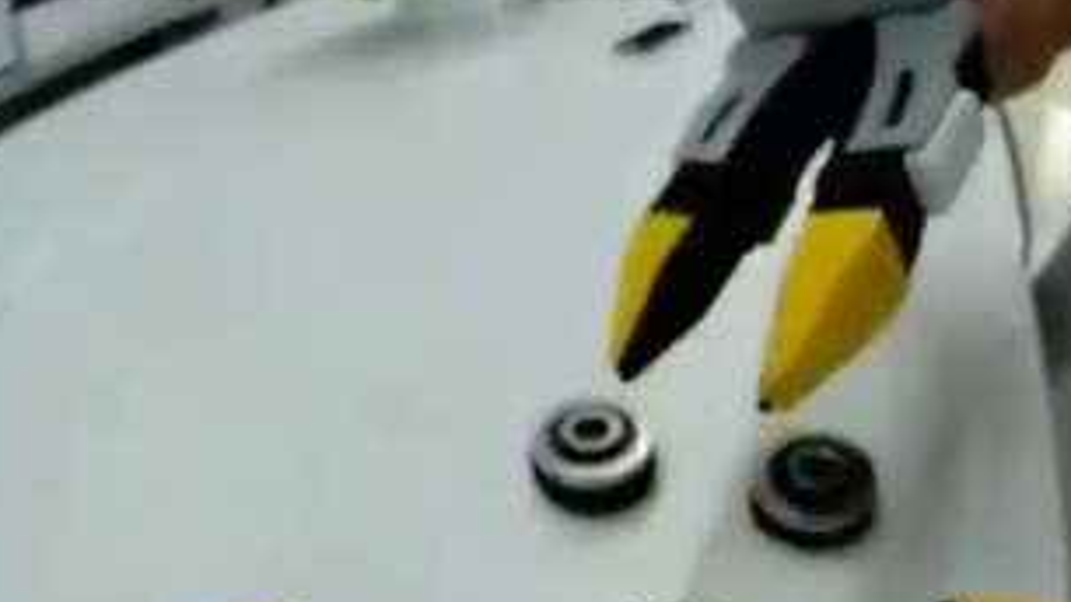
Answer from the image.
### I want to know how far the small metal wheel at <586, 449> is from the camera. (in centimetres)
That's 24.0 cm.

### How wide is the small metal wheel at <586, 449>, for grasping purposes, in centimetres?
Roughly 3.9 cm.

